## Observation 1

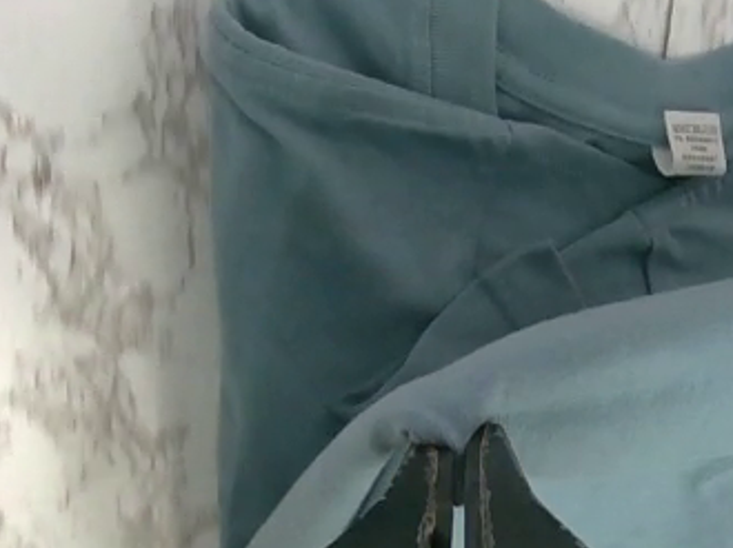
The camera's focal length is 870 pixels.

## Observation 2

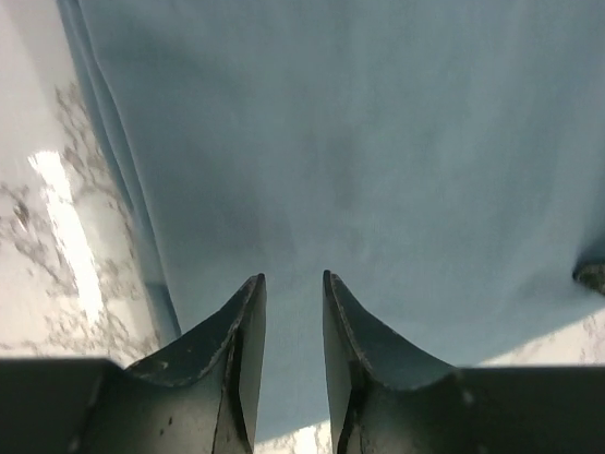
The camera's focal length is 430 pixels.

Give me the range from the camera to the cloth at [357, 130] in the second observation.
19.4 cm
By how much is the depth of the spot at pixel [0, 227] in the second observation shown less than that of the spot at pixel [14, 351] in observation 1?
7.0 cm
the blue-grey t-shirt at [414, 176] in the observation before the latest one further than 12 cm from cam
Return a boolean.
true
